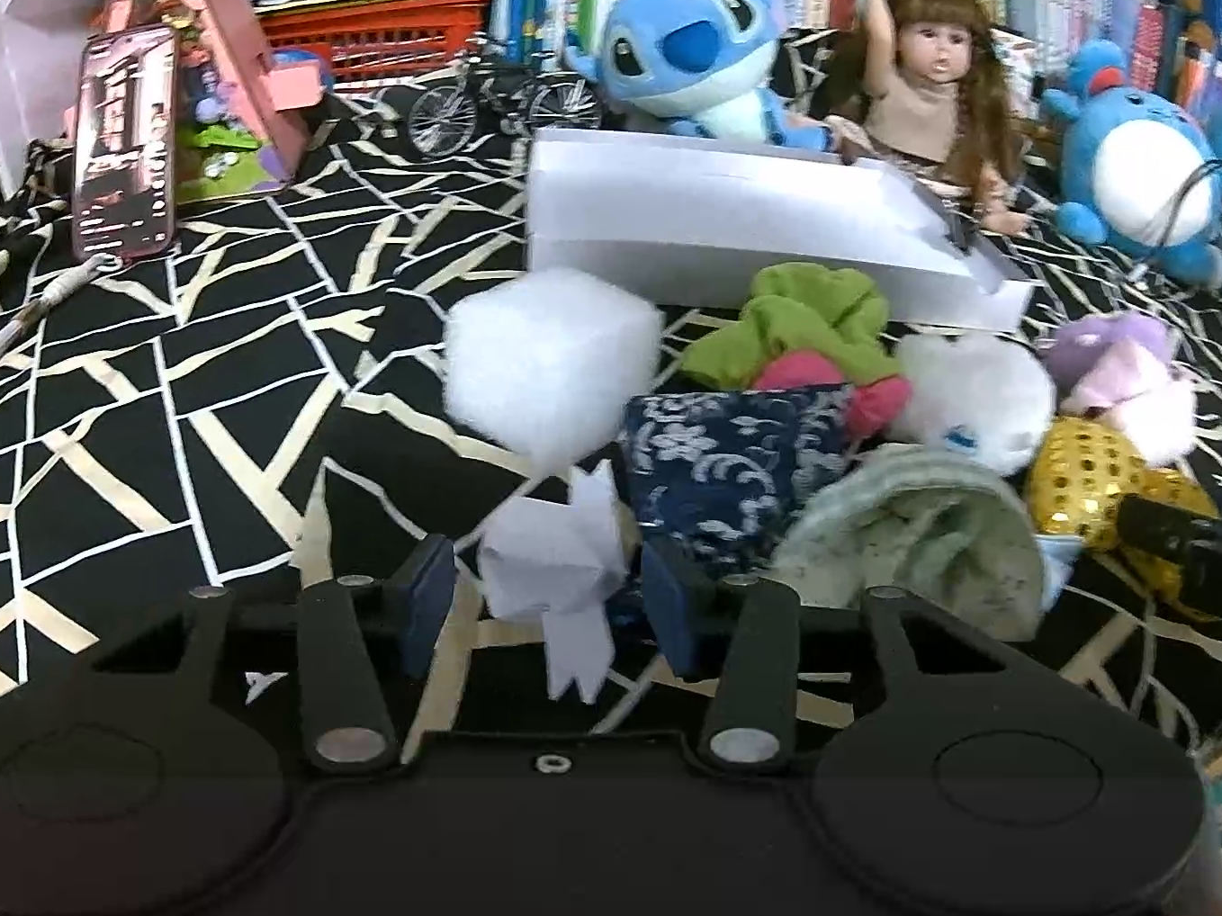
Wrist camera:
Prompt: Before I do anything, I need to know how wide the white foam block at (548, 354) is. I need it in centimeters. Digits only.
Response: 7

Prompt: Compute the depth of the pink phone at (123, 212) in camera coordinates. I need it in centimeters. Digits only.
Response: 38

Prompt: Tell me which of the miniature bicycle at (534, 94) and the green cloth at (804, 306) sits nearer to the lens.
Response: green cloth

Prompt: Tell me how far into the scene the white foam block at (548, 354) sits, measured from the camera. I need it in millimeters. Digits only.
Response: 217

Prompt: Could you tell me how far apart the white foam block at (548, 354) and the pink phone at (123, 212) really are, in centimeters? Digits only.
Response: 35

